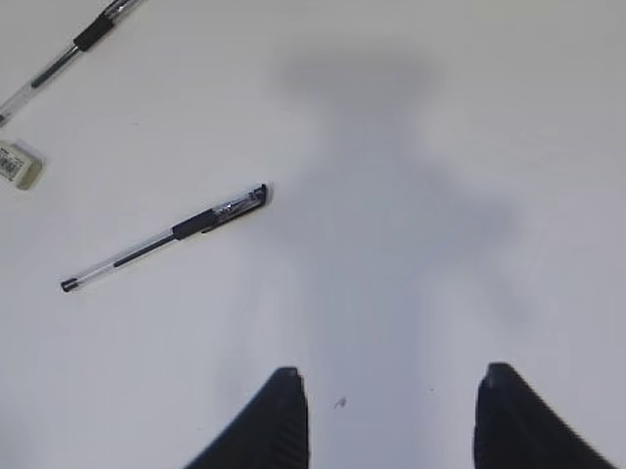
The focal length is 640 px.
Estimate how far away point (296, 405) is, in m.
0.10
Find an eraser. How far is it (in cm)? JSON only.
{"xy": [12, 164], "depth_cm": 44.5}
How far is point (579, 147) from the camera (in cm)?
40.9
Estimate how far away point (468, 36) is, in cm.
43.2
